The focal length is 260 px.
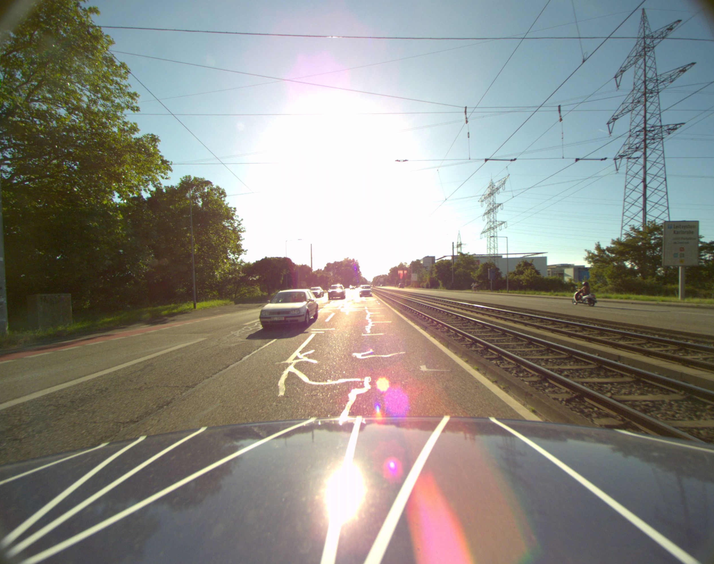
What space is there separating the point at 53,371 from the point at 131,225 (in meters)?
14.2

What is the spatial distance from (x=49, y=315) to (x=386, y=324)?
1373 centimetres

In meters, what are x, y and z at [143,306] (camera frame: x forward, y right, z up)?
(18.75, -15.33, -1.77)

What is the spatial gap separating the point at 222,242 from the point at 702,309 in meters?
32.9

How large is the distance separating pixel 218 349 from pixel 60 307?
9478mm

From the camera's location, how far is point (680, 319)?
10.3 meters

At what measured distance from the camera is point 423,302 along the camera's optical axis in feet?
70.6

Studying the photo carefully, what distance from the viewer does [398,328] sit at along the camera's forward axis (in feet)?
30.4

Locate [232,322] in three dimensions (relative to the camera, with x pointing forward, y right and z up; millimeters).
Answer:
(12794, -6158, -2024)

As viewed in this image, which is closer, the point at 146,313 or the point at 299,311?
the point at 299,311

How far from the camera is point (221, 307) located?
2064cm

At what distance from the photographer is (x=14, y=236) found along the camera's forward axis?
1197 cm

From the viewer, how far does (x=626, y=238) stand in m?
34.0

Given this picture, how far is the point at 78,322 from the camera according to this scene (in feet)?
42.0

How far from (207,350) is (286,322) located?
262 centimetres

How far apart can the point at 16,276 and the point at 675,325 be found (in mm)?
27184

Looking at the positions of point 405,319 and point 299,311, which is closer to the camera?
point 299,311

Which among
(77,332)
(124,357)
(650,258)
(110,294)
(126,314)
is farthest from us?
(650,258)

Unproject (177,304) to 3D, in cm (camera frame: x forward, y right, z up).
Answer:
(2097, -1445, -184)

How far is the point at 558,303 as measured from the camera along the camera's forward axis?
19.0m

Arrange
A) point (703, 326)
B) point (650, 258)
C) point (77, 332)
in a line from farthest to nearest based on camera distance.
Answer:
1. point (650, 258)
2. point (77, 332)
3. point (703, 326)

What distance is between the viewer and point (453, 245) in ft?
205

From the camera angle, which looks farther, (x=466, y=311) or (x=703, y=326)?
(x=466, y=311)
